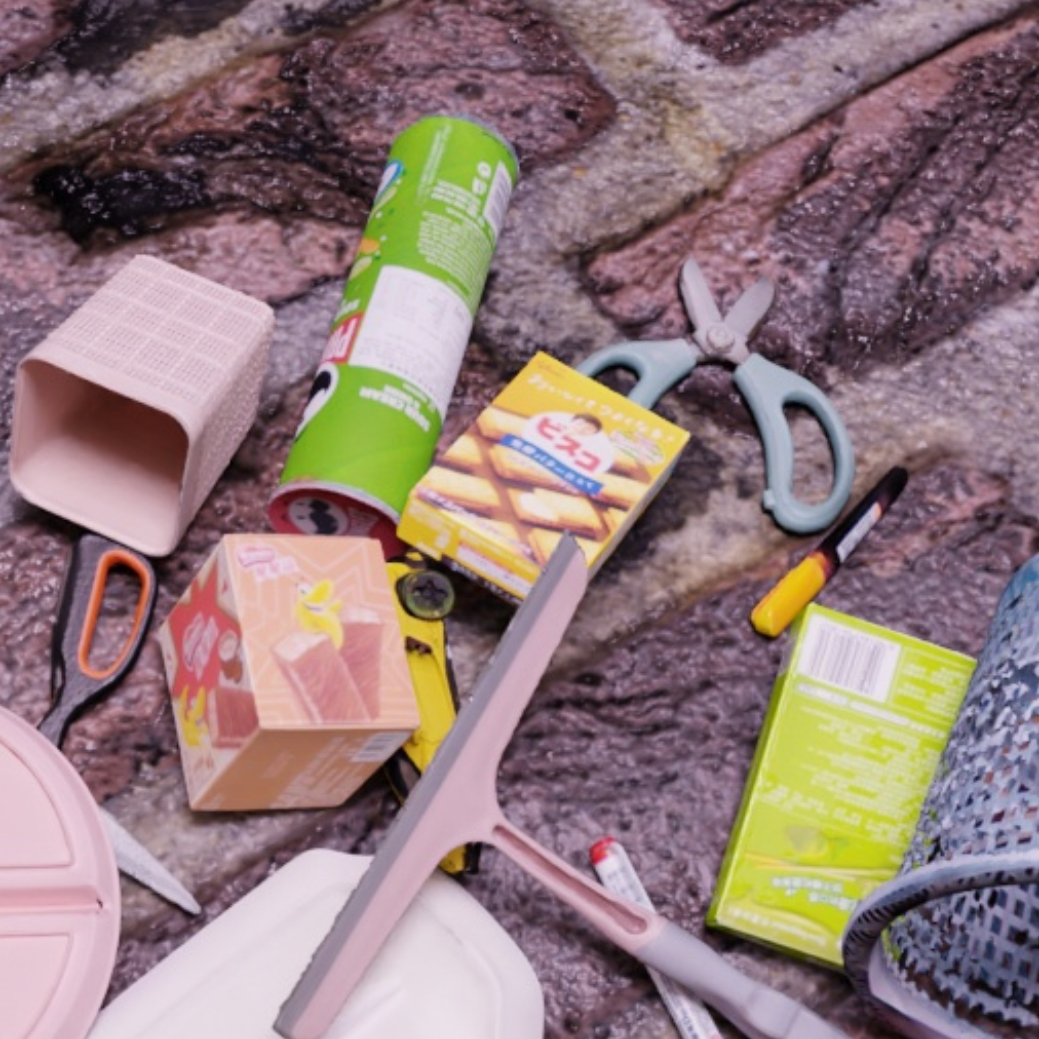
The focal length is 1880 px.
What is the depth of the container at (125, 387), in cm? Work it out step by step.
Opposite edges: (192, 273), (78, 525)
Actual size ≈ 13.3 cm
Size in the image = √((192 - 78)² + (525 - 273)²) = 277 px
Depth = focal length × actual size / size in the image = 1880 × 13.3 / 277 = 90.3 cm
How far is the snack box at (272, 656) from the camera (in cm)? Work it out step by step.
Opposite edges: (287, 535), (287, 810)
Actual size ≈ 12.3 cm
Size in the image = 810 - 535 = 275 px
Depth = focal length × actual size / size in the image = 1880 × 12.3 / 275 = 84.1 cm
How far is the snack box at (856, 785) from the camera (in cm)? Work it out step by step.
Opposite edges: (891, 629), (783, 949)
Actual size ≈ 15.4 cm
Size in the image = √((891 - 783)² + (949 - 629)²) = 338 px
Depth = focal length × actual size / size in the image = 1880 × 15.4 / 338 = 85.7 cm
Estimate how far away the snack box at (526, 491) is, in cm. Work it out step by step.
Opposite edges: (608, 389), (471, 576)
Actual size ≈ 11.0 cm
Size in the image = √((608 - 471)² + (576 - 389)²) = 232 px
Depth = focal length × actual size / size in the image = 1880 × 11.0 / 232 = 89.1 cm
